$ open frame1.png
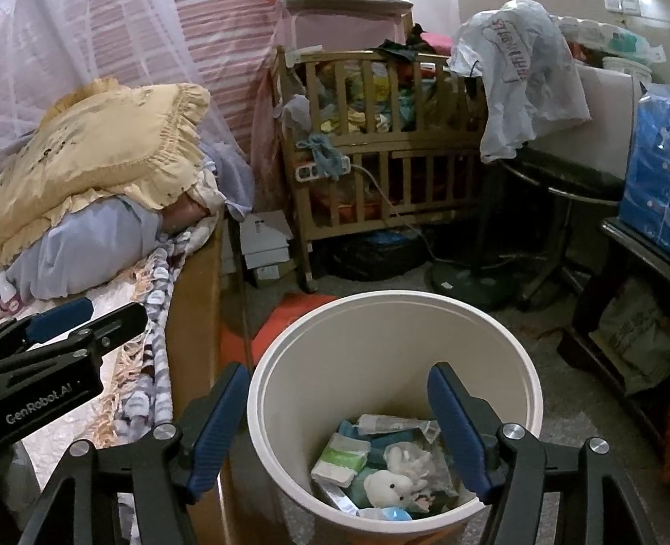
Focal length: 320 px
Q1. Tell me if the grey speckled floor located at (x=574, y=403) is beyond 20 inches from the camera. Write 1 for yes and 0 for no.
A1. 1

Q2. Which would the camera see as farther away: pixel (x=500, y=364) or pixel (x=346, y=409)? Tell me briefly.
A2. Pixel (x=346, y=409) is further.

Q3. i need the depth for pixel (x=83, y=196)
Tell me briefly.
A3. Depth: 16.0 inches.

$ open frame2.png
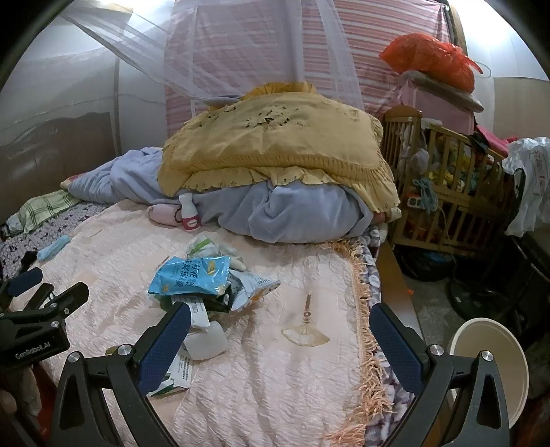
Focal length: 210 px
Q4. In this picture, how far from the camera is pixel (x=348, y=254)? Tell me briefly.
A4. Approximately 16.8 inches.

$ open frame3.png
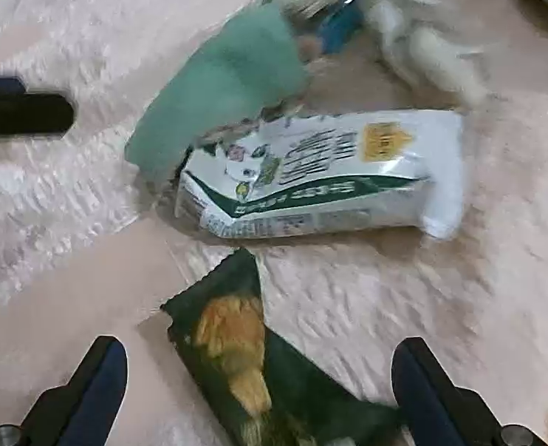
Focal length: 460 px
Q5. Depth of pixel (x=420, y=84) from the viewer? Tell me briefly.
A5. Pixel (x=420, y=84) sits about 8.1 inches away.

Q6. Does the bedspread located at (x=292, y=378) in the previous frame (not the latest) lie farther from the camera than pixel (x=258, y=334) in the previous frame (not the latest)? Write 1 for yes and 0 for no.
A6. 0

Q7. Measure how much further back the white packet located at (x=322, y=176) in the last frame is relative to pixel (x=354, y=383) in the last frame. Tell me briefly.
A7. Close to 1.6 inches.

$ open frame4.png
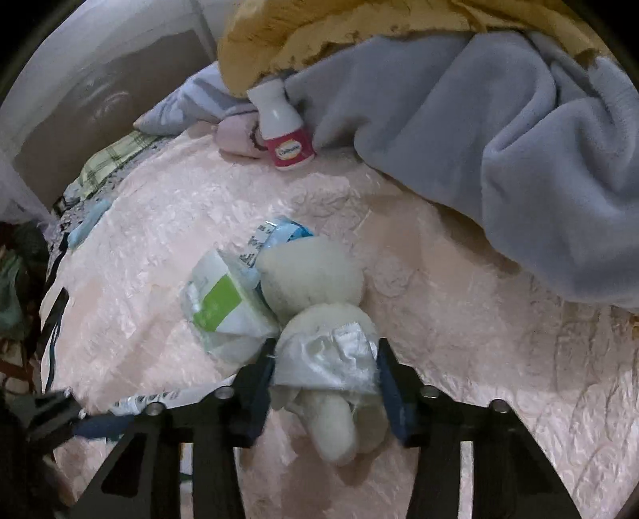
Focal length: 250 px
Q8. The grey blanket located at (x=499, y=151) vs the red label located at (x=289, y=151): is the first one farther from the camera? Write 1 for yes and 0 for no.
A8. 0

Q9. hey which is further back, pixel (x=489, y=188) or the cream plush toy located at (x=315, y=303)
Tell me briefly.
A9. It would be the cream plush toy located at (x=315, y=303).

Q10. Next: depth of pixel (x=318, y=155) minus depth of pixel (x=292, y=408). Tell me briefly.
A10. Looks like 6.0 inches.

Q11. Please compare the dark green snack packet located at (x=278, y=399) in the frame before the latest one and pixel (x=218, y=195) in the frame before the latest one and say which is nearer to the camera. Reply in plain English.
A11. The dark green snack packet located at (x=278, y=399) in the frame before the latest one.

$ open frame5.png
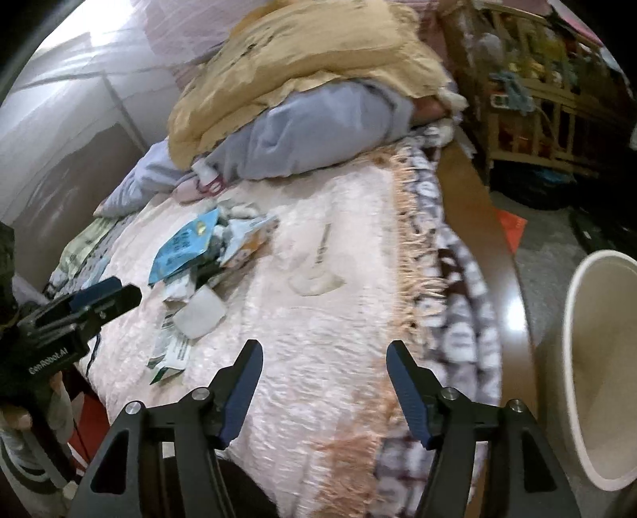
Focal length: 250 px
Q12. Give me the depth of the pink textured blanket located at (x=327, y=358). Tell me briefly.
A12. Approximately 7.4 inches.

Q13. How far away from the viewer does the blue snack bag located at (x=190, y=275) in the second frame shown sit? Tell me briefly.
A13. About 11.8 inches.

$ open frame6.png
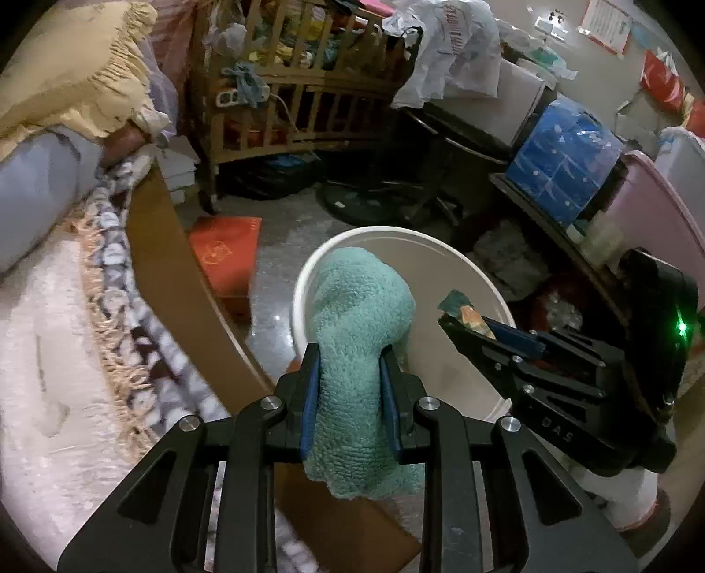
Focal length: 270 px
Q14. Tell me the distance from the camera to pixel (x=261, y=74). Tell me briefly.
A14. Estimated at 24.5 inches.

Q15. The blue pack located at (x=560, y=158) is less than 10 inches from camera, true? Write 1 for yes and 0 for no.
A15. 0

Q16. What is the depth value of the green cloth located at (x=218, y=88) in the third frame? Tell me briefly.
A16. Approximately 8.1 inches.

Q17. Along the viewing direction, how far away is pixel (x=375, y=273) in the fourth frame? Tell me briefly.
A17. 5.9 inches from the camera.

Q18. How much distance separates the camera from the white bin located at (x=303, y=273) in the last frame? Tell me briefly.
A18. It's about 10.2 inches away.

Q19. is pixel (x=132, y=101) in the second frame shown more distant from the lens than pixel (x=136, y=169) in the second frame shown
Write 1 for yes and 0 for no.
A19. 1

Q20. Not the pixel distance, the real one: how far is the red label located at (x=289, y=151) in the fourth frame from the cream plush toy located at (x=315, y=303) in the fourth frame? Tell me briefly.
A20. About 7.9 inches.

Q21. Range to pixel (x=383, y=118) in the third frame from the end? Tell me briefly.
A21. 5.5 inches from the camera.

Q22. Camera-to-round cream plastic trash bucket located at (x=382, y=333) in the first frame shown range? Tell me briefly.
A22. Approximately 15.1 inches.

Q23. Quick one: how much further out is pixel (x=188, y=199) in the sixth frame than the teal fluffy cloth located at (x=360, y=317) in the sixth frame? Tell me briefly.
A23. Close to 30.3 inches.

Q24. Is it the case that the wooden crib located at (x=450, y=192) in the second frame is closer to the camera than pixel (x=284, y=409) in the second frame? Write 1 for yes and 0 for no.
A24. 0

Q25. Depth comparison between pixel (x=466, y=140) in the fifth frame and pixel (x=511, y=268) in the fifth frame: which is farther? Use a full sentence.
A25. Pixel (x=466, y=140) in the fifth frame is the more distant one.

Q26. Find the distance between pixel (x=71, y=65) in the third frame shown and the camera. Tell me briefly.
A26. Estimated at 12.5 inches.

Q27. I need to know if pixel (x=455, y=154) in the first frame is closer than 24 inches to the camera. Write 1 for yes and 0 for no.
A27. 0

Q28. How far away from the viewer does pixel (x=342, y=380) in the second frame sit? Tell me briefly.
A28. Around 8.5 inches.

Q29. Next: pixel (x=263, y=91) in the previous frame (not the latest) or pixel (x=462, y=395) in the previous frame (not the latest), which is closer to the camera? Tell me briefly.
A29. Pixel (x=462, y=395) in the previous frame (not the latest) sits closer.

